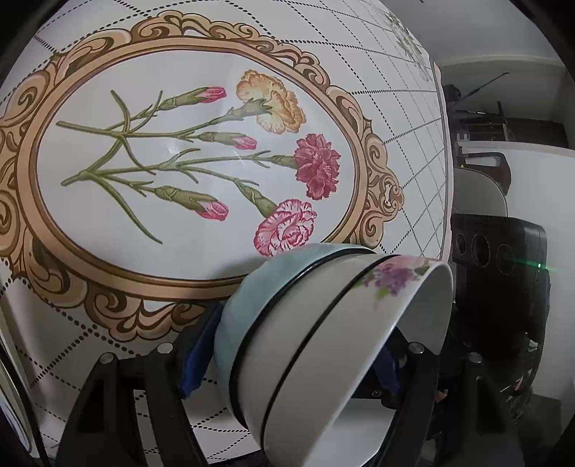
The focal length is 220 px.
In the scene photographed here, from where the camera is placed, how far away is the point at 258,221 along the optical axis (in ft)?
0.41

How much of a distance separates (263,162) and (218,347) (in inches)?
3.96

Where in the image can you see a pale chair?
(478, 190)

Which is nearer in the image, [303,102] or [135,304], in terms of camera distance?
[135,304]

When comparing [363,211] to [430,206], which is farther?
[430,206]

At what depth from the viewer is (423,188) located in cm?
25.1

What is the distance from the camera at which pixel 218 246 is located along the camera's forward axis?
0.375ft

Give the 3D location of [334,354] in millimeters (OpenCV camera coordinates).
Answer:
(13, 31, 55)

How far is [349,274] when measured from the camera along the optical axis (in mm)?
77

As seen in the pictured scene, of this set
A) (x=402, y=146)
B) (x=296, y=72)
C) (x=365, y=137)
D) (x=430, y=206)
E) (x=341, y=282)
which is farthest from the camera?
(x=430, y=206)

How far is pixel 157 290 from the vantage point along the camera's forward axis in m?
0.10

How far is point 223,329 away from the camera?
90 millimetres

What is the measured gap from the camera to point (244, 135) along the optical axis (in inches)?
4.39

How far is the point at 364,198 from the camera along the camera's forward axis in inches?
6.98

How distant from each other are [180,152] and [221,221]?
0.04 metres

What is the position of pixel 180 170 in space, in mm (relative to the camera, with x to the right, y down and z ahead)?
(-54, -37, 96)

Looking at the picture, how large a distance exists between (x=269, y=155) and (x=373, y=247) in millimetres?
128

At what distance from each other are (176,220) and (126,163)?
0.04 m

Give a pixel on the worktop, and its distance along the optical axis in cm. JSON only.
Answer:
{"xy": [406, 119], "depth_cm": 21.1}
